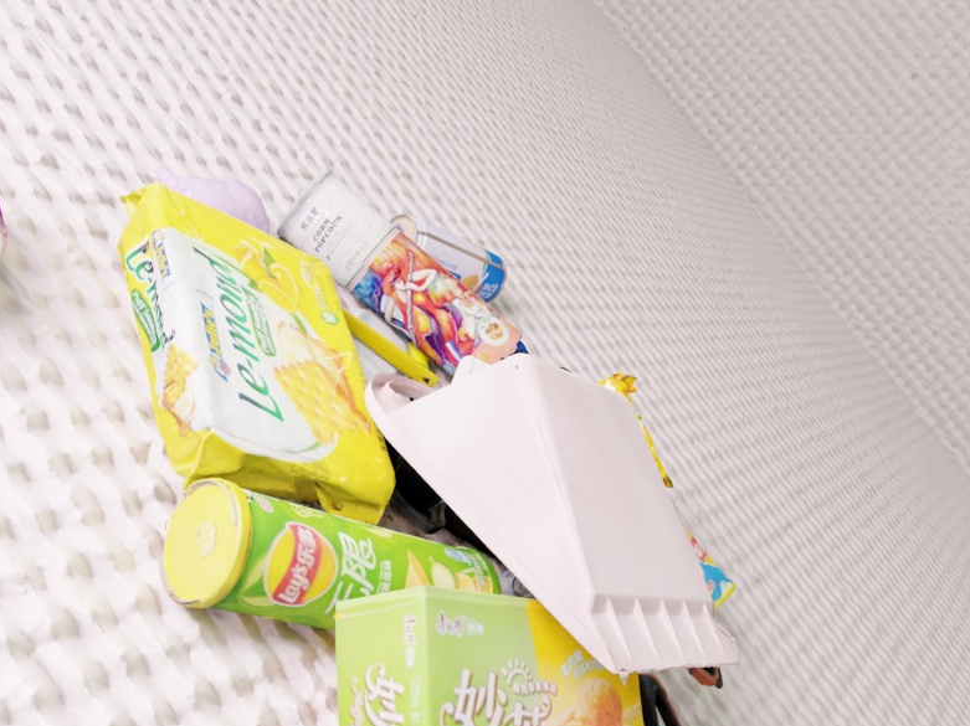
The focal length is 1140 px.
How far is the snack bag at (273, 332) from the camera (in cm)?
75.3
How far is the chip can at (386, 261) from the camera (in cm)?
96.3
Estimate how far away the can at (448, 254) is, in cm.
111.0
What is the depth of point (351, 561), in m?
0.65
